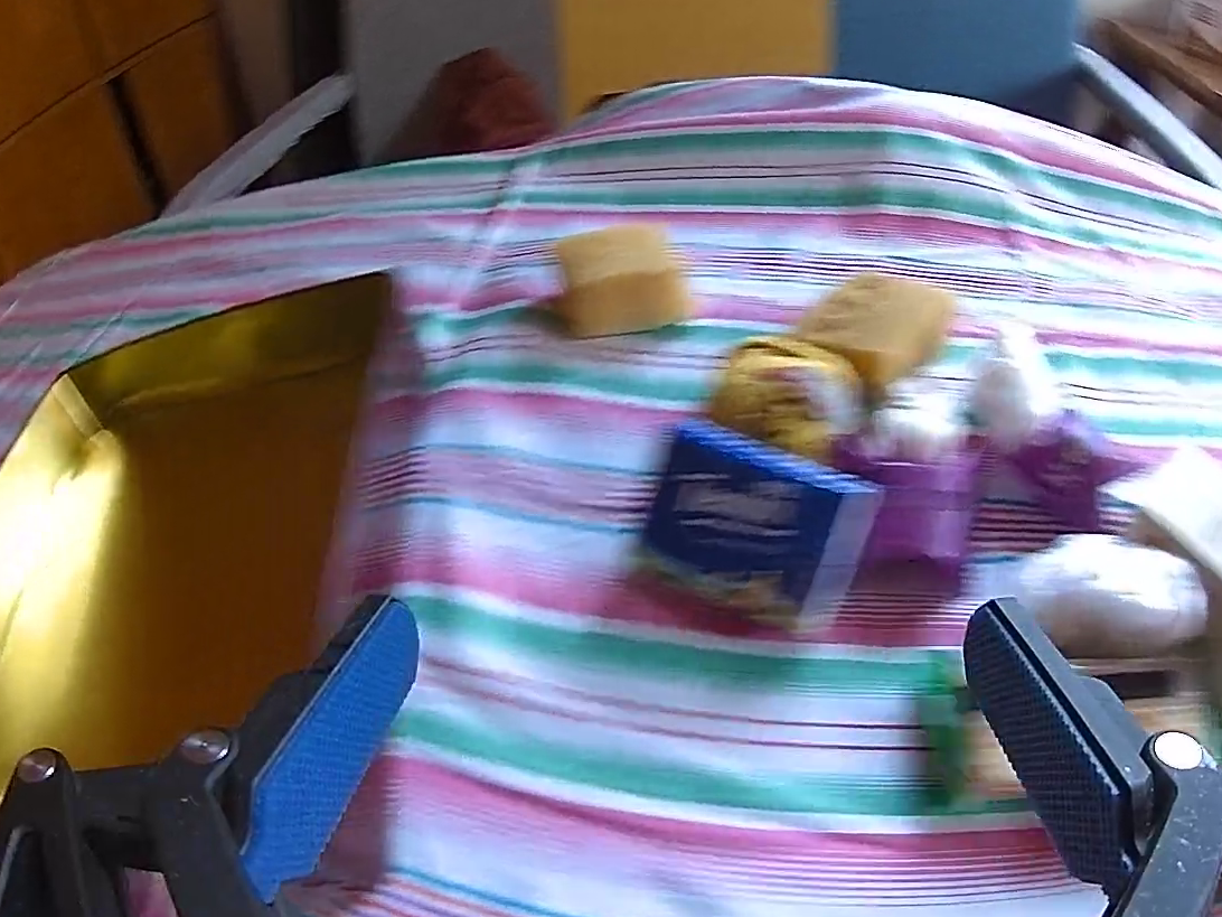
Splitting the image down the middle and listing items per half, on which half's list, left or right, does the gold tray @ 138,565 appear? Left.
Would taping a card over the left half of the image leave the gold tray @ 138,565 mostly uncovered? No.
